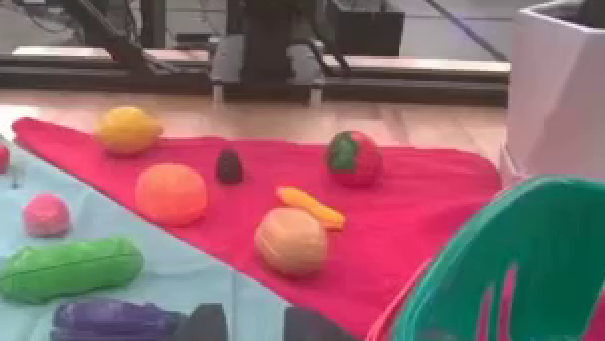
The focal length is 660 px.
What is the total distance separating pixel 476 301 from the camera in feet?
1.042

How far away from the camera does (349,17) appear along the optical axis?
8.602 feet

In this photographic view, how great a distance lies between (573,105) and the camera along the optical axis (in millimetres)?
500

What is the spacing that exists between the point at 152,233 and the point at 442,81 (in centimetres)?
45.0

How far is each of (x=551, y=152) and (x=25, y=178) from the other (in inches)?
15.99

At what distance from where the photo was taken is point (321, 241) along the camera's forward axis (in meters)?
0.414

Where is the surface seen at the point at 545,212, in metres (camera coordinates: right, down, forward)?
(0.120, 0.023, 0.354)

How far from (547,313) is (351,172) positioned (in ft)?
0.669

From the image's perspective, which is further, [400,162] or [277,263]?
[400,162]

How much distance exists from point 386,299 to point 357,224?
91 mm

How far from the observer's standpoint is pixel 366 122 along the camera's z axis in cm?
70.4

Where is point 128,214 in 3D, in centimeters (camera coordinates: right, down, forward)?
(-12.9, 3.2, 47.1)

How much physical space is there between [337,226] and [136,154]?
0.199 m

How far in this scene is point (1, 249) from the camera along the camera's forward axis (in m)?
0.413

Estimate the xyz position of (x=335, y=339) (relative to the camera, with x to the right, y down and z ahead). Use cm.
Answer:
(0.5, 2.4, 9.3)

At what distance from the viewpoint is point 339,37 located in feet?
8.709

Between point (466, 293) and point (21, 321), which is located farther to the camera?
point (21, 321)

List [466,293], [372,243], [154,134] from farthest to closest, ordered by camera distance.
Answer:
1. [154,134]
2. [372,243]
3. [466,293]

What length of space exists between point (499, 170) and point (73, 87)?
45.8 cm

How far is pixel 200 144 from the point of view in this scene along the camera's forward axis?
1.970ft

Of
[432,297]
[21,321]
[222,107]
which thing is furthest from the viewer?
[222,107]

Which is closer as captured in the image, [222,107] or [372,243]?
[372,243]

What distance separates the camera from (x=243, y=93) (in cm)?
73.6
